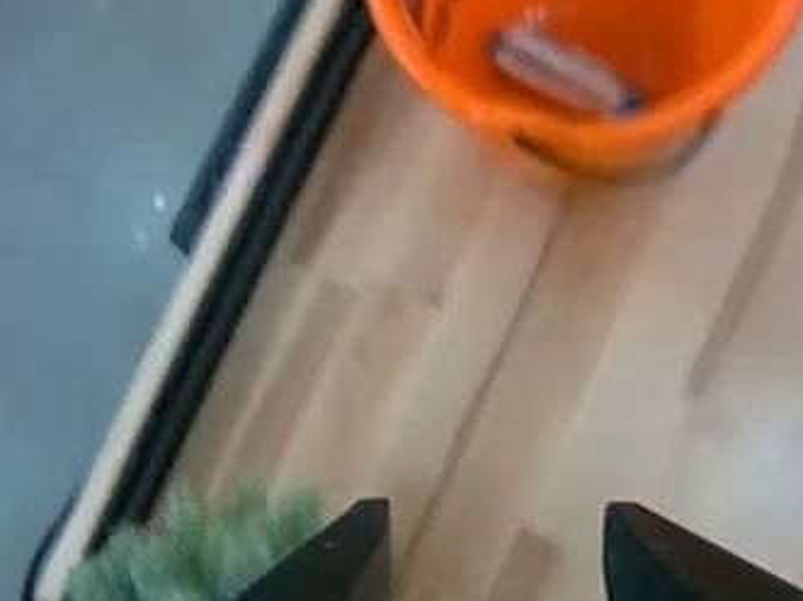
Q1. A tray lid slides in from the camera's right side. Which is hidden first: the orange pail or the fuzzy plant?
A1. the orange pail

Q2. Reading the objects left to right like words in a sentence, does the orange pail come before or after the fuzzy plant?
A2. after

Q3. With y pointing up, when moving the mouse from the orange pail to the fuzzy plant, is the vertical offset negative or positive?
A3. negative

